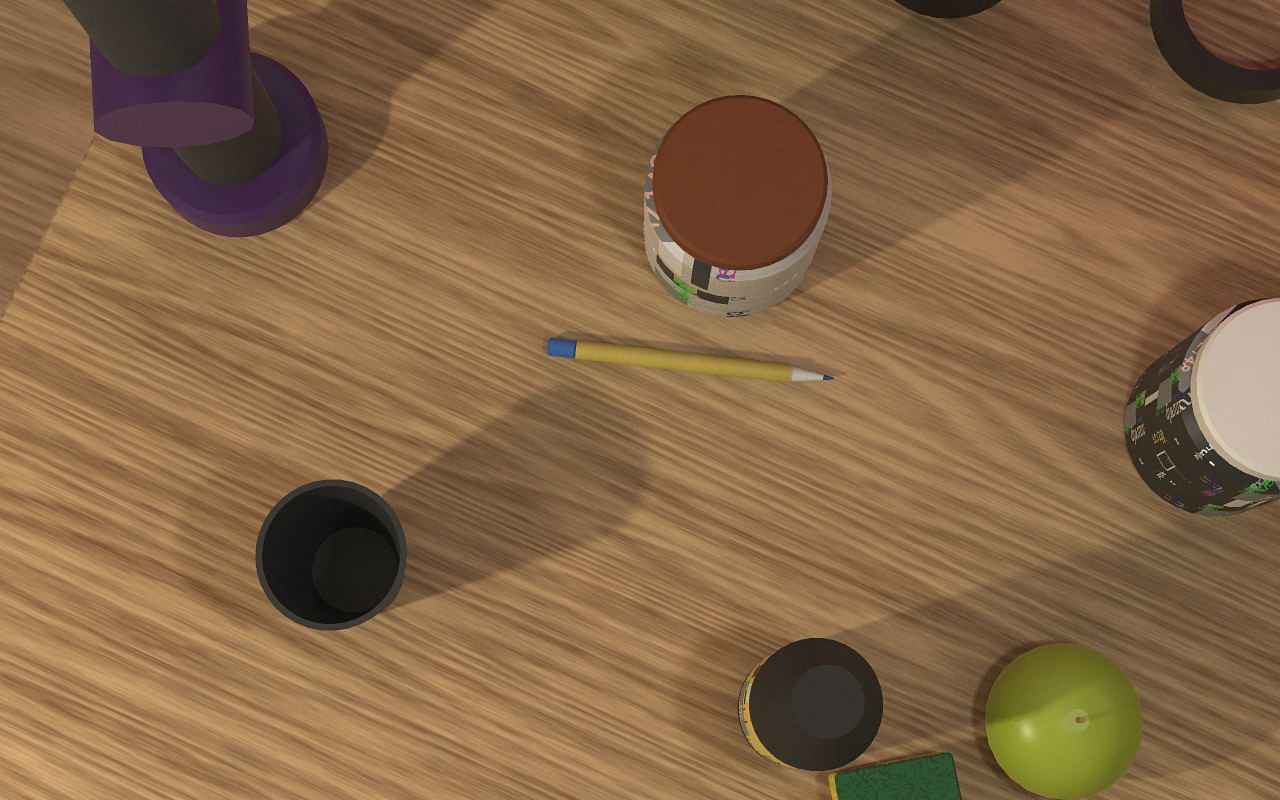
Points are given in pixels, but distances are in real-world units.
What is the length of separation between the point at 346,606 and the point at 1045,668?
33.5 cm

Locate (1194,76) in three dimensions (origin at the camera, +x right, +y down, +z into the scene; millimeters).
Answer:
(278, -162, 1114)

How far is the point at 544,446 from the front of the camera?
1.096 meters

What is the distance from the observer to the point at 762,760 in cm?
107.3

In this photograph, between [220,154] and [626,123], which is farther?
[626,123]

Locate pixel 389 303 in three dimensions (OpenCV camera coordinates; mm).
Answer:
(-125, -48, 1107)

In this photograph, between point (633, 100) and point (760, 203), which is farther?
point (633, 100)

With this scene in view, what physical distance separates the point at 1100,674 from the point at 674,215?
28.8 centimetres

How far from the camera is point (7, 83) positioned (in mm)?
2023

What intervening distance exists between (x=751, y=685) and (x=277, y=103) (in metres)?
0.370

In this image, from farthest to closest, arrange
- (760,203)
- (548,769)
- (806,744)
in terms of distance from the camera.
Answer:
(548,769) → (760,203) → (806,744)

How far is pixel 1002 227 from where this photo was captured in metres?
1.115

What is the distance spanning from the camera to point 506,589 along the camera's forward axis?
1085 mm

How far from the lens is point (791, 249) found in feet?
3.281

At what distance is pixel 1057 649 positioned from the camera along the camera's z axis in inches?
40.72

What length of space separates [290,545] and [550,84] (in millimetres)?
271

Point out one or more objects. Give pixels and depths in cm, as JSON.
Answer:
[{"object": "bottle", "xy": [811, 705], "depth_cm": 90.5}, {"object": "jar", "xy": [735, 205], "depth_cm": 100.1}]

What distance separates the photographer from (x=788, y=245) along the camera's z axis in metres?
0.998
